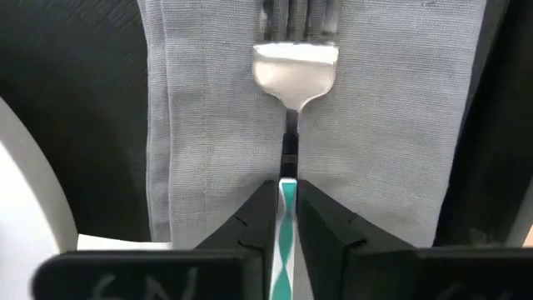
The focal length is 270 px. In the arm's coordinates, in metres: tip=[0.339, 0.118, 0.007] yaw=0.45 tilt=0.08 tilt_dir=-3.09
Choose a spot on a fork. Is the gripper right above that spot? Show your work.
Fork: at (293, 70)
Where the gripper would land: (290, 194)
Gap right in the picture ≈ 0.000 m
Gap up in the picture ≈ 0.048 m
Picture right, in the arm's axes = (cos(yaw), sin(yaw)) = (cos(0.45), sin(0.45)) = (0.900, 0.435)
Picture up, in the arm's axes = (-sin(yaw), cos(yaw)) = (-0.435, 0.900)
Move = gap right * picture right + gap up * picture up = 0.000 * (0.900, 0.435) + 0.048 * (-0.435, 0.900) = (-0.021, 0.043) m
Target = tip + move = (0.339, 0.118) + (-0.021, 0.043) = (0.318, 0.161) m
Distance to move = sqrt((-0.021)^2 + 0.043^2) = 0.048 m
Lined up (within 0.02 m)? 0.048 >= 0.02, so no
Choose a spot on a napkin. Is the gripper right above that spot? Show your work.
Napkin: at (209, 117)
Where the gripper would land: (290, 194)
Gap right in the picture ≈ -0.033 m
Gap up in the picture ≈ 0.029 m
Picture right, in the arm's axes = (cos(yaw), sin(yaw)) = (cos(0.45), sin(0.45)) = (0.900, 0.435)
Picture up, in the arm's axes = (-sin(yaw), cos(yaw)) = (-0.435, 0.900)
Move = gap right * picture right + gap up * picture up = -0.033 * (0.900, 0.435) + 0.029 * (-0.435, 0.900) = (-0.042, 0.012) m
Target = tip + move = (0.339, 0.118) + (-0.042, 0.012) = (0.297, 0.130) m
Distance to move = sqrt((-0.042)^2 + 0.012^2) = 0.044 m
Lined up (within 0.02 m)? 0.044 >= 0.02, so no
